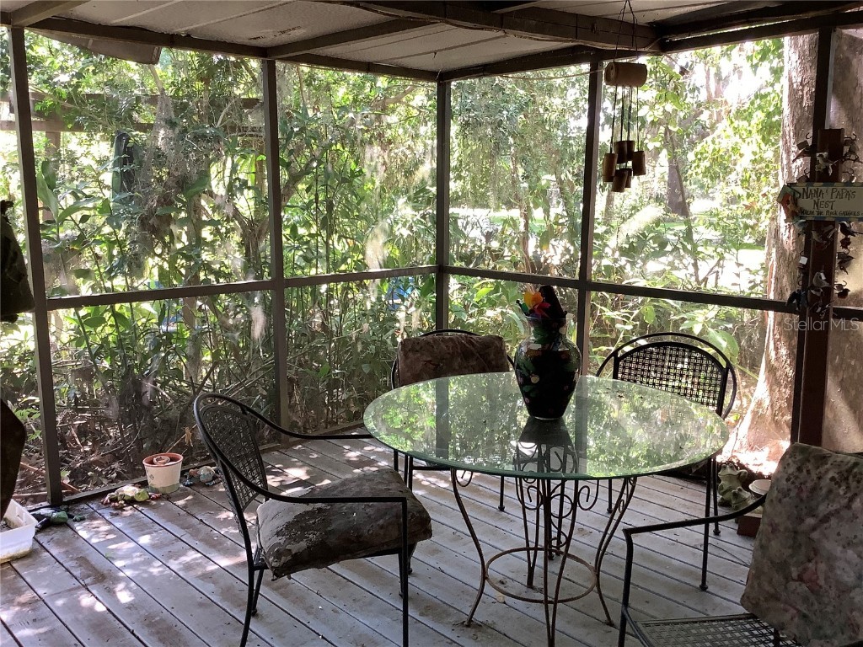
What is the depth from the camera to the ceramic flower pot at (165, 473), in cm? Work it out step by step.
Opposite edges: (162, 453), (162, 494)
True size across the view ≈ 19.8 cm
Size in pixels = 494 − 453 = 41 px
Focal length ≈ 770 px
Depth = focal length × true size ÷ size in pixels = 770 × 19.8 ÷ 41 = 371.9 cm
